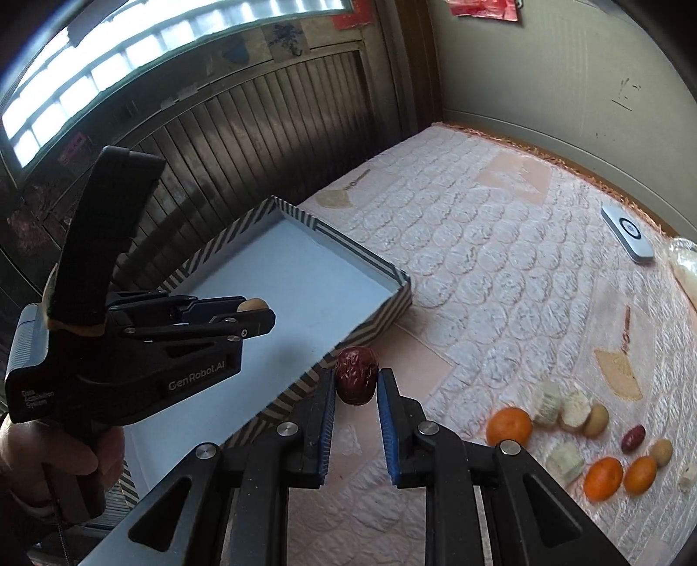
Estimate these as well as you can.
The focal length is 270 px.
Prompt: Out of the dark slatted wall @ (x=244, y=144) and point (x=376, y=130), which one is the farther away?
Response: point (x=376, y=130)

Prompt: depth check: the pink quilted bed @ (x=500, y=270) beyond the wrinkly dark red date @ (x=356, y=380)?
Response: yep

Prompt: From the camera, how far is point (x=540, y=272)?
Response: approximately 21.4 cm

Prompt: Next: depth of point (x=377, y=330) minus depth of point (x=305, y=456).
Response: approximately 13.2 cm

Prompt: How far away does point (x=407, y=125) sit from the point where this was shot?
Response: approximately 56.0 cm

Prompt: Estimate the distance between the camera and point (x=485, y=293).
Response: approximately 21.5 cm

